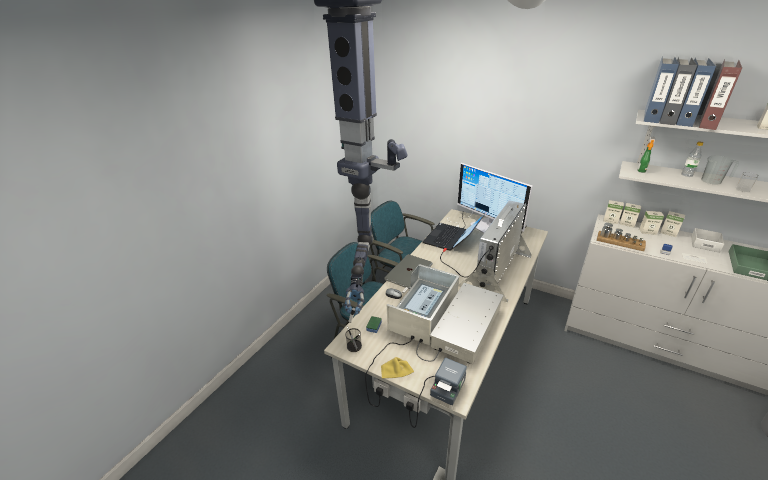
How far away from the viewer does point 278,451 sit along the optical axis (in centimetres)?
241.3

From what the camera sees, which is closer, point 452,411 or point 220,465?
point 452,411

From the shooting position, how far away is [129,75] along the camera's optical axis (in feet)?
5.990

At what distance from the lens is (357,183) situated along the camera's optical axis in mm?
2168

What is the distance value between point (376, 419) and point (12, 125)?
92.58 inches

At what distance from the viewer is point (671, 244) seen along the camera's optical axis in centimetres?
265.8

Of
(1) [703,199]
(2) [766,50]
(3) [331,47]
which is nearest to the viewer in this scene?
(3) [331,47]

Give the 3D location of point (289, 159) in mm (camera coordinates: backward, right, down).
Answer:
(-2880, -684, -582)

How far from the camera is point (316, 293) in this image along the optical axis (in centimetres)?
360.4

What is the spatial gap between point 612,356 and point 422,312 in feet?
5.585

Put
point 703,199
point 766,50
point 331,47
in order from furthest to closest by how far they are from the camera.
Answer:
point 703,199, point 766,50, point 331,47

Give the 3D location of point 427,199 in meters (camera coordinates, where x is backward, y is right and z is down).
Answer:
(-3.757, 0.410, -0.382)

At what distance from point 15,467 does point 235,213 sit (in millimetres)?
1601

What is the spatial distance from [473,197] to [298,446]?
2.136 meters

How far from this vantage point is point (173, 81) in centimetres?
200.8

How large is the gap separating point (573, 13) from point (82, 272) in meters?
3.118

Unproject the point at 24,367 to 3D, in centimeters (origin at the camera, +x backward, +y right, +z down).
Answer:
(-175.5, -158.4, 56.2)

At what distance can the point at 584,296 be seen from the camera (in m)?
2.918

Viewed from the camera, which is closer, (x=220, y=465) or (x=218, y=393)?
(x=220, y=465)

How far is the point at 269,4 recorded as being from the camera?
2.394 meters

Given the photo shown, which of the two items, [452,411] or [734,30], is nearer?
[452,411]

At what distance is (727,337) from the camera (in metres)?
2.549

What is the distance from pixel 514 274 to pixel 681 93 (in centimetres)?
136.8
